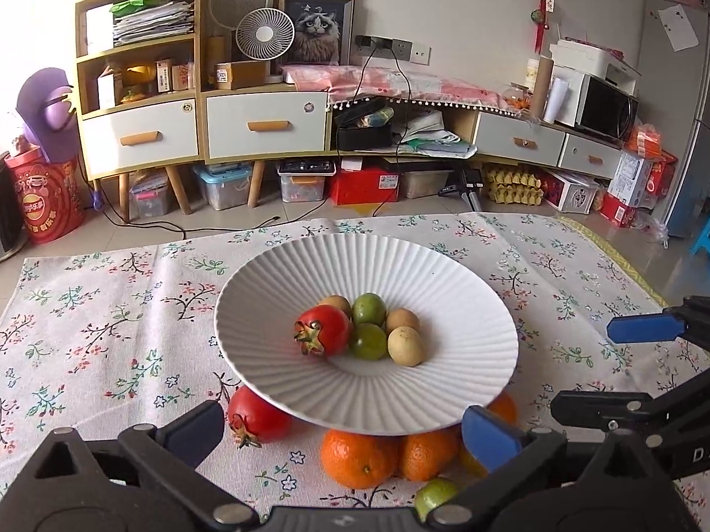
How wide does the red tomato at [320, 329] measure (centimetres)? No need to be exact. 4
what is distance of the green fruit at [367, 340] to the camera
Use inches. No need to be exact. 10
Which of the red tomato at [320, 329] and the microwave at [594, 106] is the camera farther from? microwave
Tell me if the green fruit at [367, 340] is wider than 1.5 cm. Yes.
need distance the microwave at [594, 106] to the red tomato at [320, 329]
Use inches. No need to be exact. 66
